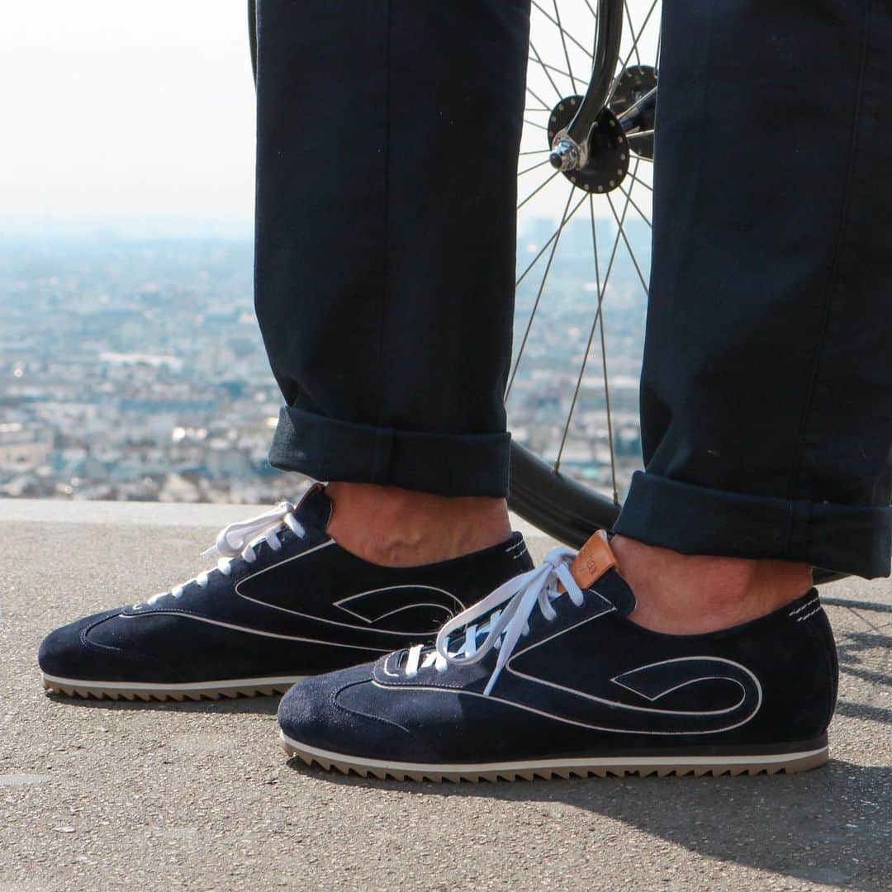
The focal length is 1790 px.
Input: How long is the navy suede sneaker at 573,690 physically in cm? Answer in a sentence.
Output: The true length of the navy suede sneaker at 573,690, not its pixel size, is 29.2 cm.
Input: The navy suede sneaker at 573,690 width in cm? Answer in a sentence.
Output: To fit around the navy suede sneaker at 573,690, the fingers should spread 11.7 cm.
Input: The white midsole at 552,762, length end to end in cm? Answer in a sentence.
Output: Tip to tip, the white midsole at 552,762 measures about 27.8 cm.
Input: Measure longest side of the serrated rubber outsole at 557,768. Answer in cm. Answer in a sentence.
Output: Taking its longest dimension, the serrated rubber outsole at 557,768 measures about 28.0 cm.
